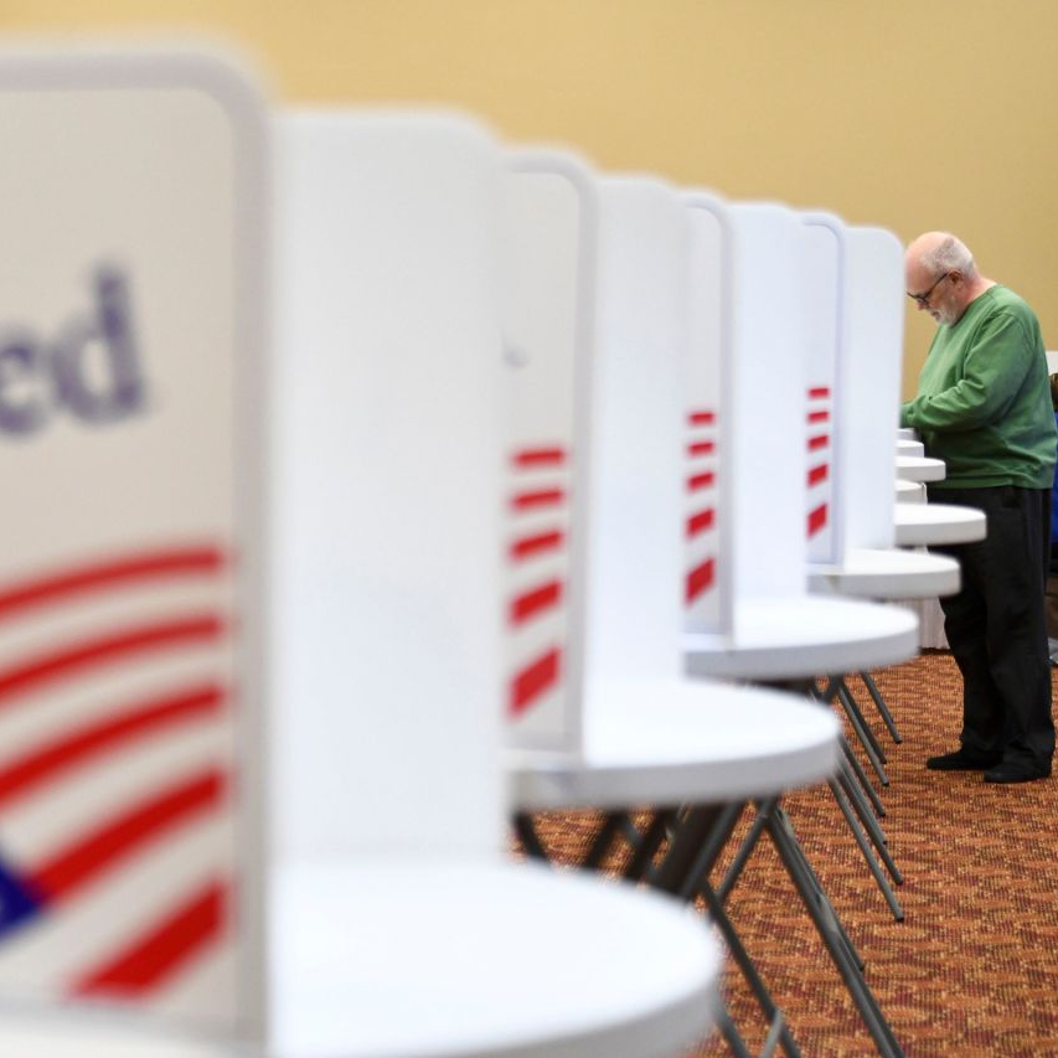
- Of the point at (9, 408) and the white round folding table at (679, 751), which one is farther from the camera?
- The white round folding table at (679, 751)
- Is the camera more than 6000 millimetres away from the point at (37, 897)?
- No
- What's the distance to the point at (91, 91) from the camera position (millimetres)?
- 2539 millimetres
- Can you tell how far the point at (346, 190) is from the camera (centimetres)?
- 302.2 centimetres
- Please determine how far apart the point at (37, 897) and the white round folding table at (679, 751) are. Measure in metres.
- 1.032 metres
